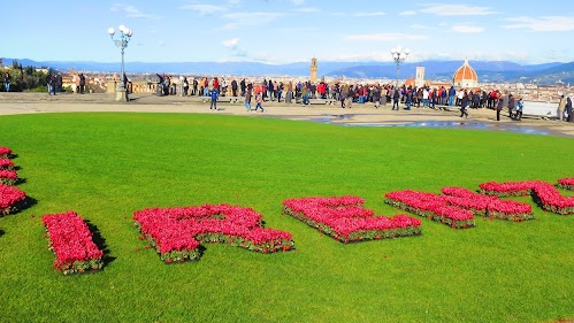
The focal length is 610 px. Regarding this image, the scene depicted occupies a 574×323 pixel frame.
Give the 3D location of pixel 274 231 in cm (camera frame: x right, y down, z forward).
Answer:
(-19, 107, 930)

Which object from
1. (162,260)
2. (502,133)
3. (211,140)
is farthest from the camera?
(502,133)

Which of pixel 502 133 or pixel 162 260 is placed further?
pixel 502 133

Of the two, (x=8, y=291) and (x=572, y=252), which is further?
(x=572, y=252)

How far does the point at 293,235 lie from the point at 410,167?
743 centimetres

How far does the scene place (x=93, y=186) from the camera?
1237 centimetres

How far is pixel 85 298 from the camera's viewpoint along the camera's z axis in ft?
23.3

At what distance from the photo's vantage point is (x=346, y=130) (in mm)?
25652

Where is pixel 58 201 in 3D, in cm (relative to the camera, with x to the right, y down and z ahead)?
(-418, 73, 1113)

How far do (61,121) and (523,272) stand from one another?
1915 centimetres

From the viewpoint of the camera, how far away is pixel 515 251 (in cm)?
971

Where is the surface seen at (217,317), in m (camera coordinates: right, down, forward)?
(-0.77, 1.74, 6.81)

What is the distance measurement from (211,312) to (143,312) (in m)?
0.76

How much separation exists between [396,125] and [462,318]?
23446mm

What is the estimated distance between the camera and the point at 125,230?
9740mm

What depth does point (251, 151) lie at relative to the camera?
18.2m

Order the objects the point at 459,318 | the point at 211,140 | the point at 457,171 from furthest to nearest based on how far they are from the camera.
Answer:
the point at 211,140, the point at 457,171, the point at 459,318

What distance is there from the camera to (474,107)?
47335 mm

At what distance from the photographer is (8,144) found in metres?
16.9

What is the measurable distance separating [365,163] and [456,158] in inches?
140

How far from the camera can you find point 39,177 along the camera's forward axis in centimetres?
1295

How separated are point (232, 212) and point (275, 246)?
1.58m

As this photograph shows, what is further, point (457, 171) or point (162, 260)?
point (457, 171)
